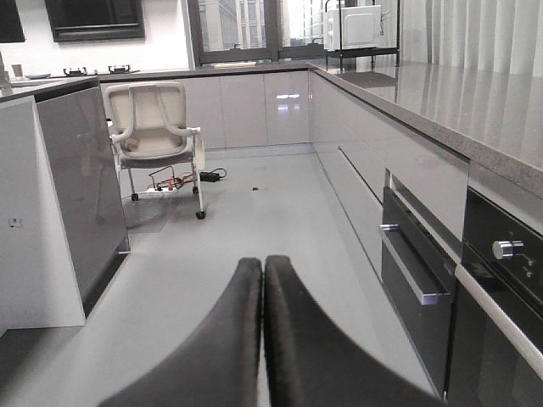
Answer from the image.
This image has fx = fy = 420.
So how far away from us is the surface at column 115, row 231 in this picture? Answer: 211.4 cm
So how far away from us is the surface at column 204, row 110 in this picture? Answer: 381.2 cm
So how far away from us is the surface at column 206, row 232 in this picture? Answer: 242.7 cm
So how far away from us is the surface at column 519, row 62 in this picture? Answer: 170.6 cm
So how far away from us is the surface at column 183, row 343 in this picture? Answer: 7.3 cm
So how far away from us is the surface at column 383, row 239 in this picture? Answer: 141.6 cm
